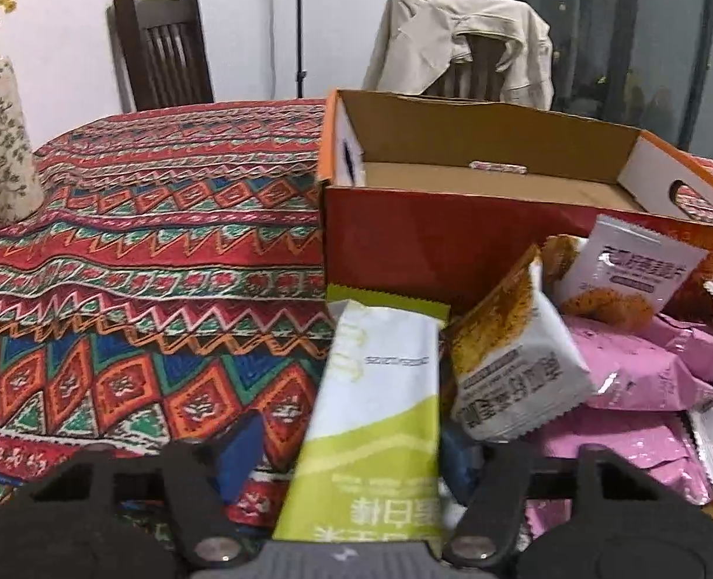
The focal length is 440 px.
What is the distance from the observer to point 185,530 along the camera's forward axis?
60 mm

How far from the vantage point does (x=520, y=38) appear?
1.062m

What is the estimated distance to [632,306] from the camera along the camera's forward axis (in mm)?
173

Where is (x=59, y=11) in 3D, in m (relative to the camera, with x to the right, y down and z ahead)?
(-0.441, -0.431, 0.443)

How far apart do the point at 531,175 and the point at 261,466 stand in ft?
1.209

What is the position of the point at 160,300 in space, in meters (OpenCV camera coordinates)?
(-0.109, 0.005, 0.226)

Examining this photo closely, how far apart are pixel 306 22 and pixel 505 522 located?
1.834 meters

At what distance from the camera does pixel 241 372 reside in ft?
0.611

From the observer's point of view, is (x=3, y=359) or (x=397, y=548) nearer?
(x=397, y=548)

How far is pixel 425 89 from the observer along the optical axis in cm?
116.1

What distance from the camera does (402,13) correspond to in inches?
42.11

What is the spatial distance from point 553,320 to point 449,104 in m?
0.288

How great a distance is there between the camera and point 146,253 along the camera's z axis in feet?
0.875

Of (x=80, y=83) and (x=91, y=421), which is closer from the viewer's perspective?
(x=91, y=421)

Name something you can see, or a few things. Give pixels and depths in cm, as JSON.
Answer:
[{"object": "white-and-orange packet", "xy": [515, 369], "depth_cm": 14.0}, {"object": "jacket", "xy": [461, 43], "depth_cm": 110.9}, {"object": "patterned tablecloth", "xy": [146, 275], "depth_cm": 24.5}, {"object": "green-and-white snack packet", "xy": [381, 393], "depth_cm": 15.0}, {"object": "open orange cardboard box", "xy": [439, 223], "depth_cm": 18.8}]

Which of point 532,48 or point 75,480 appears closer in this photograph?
point 75,480

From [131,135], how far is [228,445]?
53.9 cm

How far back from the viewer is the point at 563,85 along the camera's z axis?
2002mm
